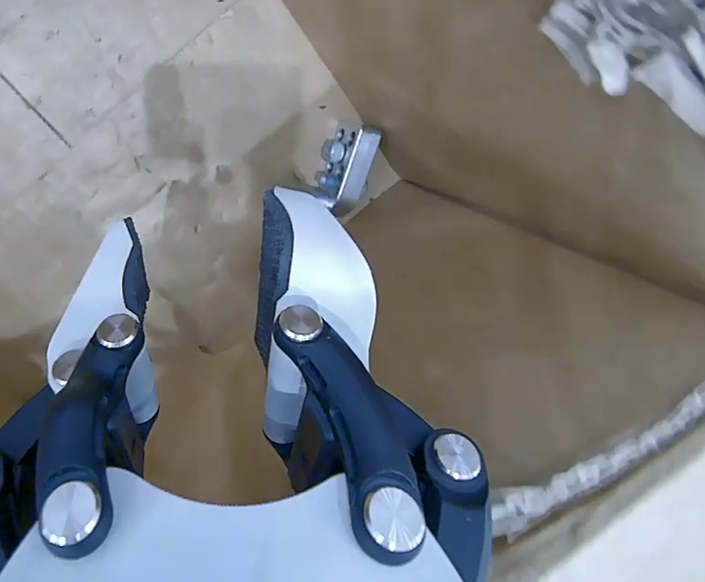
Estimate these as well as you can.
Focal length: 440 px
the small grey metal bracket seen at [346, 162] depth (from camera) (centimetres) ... 21.1
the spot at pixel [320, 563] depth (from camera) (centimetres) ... 6.1
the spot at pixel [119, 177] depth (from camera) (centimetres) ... 17.8
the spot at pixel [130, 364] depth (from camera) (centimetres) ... 7.8
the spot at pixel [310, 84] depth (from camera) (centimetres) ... 19.5
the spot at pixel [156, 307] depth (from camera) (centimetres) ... 21.1
